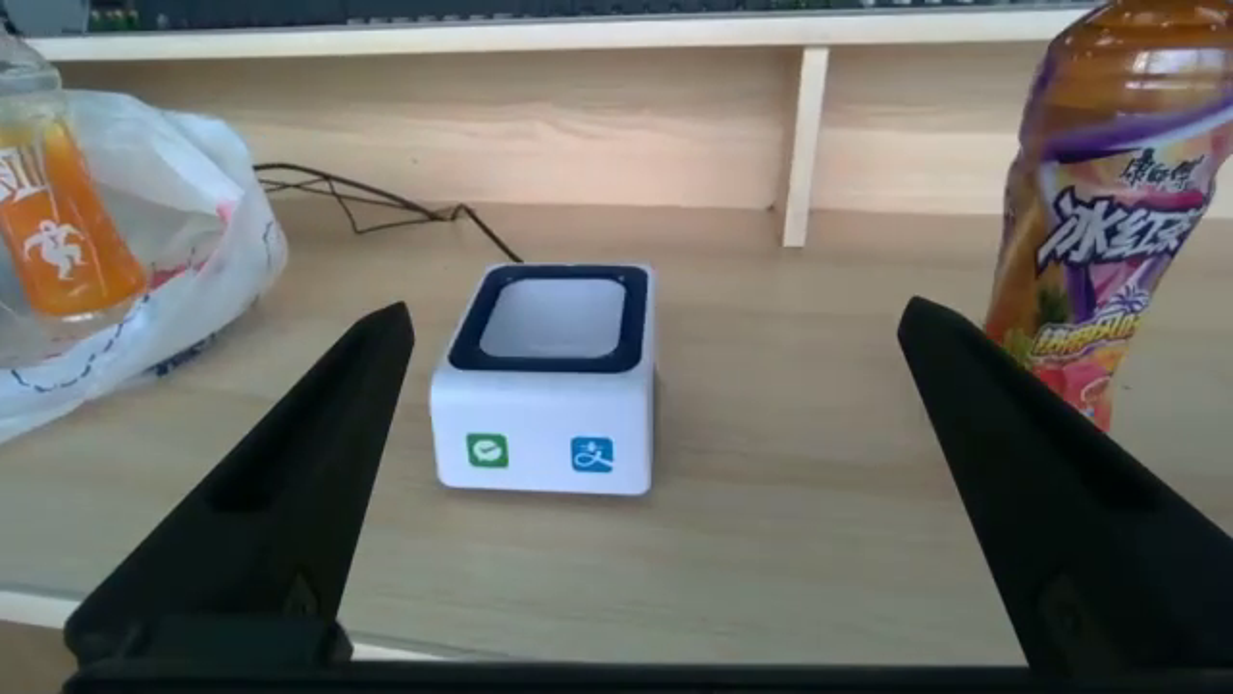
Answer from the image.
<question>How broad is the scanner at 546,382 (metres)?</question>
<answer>0.095</answer>
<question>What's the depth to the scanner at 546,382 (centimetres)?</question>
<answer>26.6</answer>
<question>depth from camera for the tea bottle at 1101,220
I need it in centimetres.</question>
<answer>22.7</answer>
